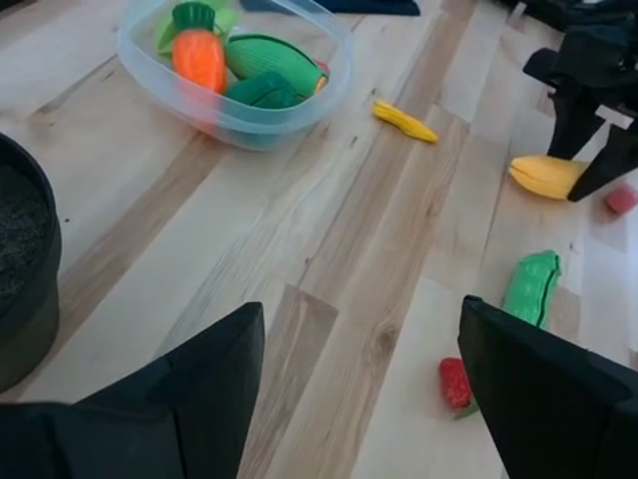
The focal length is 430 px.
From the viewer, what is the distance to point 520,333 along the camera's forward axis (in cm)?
8.3

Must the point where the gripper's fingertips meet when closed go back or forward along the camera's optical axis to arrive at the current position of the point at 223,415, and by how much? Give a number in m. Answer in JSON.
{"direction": "back", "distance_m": 0.034}

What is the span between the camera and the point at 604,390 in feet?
0.199

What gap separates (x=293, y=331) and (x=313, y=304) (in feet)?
0.080

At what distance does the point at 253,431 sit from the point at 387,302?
125 millimetres

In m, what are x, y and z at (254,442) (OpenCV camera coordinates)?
(-0.036, 0.113, 0.237)

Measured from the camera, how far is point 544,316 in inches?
11.66

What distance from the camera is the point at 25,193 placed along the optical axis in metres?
0.189

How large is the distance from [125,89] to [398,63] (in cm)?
27.8

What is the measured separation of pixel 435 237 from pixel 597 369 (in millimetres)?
286

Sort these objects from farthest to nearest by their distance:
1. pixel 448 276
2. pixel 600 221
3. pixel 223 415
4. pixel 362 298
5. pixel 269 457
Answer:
pixel 600 221, pixel 448 276, pixel 362 298, pixel 269 457, pixel 223 415

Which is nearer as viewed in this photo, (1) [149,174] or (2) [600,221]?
(1) [149,174]

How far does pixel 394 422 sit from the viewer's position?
0.859ft

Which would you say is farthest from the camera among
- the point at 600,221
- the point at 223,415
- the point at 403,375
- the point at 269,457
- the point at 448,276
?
the point at 600,221

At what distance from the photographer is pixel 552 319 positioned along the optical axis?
0.334 meters

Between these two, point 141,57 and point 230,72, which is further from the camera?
point 230,72

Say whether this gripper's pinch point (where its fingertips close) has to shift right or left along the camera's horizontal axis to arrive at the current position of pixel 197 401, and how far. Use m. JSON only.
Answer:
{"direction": "left", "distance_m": 0.028}

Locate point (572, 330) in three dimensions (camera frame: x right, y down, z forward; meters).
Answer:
(0.198, 0.071, 0.333)

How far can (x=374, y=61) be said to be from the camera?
17.94 inches

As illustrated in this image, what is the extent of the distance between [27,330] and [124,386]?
6.24 inches

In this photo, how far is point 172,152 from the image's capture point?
32.7 cm

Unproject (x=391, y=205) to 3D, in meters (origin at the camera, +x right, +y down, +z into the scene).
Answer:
(0.059, -0.028, 0.354)

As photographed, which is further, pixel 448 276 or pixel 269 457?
pixel 448 276

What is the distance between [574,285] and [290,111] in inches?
10.79

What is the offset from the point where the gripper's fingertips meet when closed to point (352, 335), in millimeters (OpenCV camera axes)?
(12, 44, 176)

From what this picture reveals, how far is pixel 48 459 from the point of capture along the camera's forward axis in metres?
0.036

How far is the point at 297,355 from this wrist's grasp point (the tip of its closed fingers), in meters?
0.169
